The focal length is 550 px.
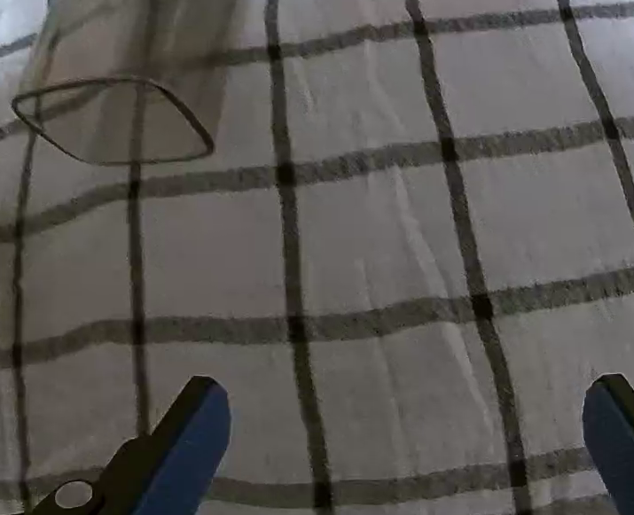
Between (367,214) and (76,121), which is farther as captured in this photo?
(76,121)

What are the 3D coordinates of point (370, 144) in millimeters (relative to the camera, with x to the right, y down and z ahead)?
(18, -39, 184)

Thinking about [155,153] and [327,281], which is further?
[155,153]

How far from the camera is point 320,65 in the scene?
196 millimetres

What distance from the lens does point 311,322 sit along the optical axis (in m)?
0.172

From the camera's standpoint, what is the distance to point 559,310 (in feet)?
0.511

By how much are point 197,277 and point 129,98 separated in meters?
0.085

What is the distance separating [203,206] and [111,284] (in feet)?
0.150

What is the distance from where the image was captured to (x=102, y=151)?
0.209m

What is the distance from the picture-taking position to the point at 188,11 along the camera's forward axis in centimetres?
16.5

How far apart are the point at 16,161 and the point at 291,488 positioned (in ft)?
0.598

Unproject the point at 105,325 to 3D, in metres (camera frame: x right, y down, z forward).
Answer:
(-0.078, 0.025, 0.189)

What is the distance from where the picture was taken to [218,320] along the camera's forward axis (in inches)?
7.08

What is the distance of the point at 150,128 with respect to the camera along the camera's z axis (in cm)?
20.6

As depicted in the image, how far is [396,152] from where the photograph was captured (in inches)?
7.11

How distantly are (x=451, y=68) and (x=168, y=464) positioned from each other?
161 millimetres

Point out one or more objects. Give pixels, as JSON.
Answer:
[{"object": "smoky square glass", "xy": [130, 43]}]
